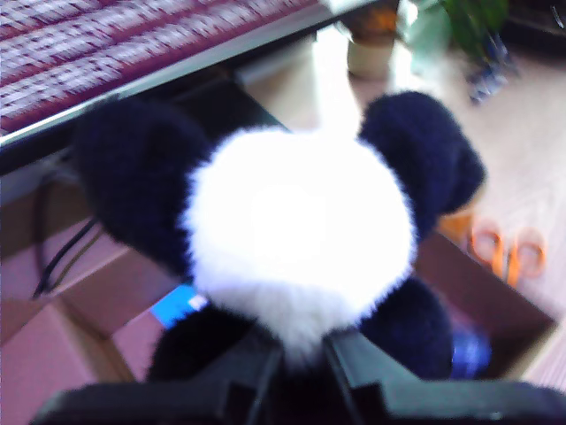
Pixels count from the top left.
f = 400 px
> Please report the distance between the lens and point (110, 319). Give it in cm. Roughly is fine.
28 cm.
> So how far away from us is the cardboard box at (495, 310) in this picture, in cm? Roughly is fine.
25 cm.
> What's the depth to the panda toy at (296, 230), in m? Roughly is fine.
0.11 m.
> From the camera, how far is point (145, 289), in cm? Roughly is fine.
28 cm.
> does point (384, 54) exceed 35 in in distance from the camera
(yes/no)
No.
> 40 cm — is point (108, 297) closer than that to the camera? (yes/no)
Yes.
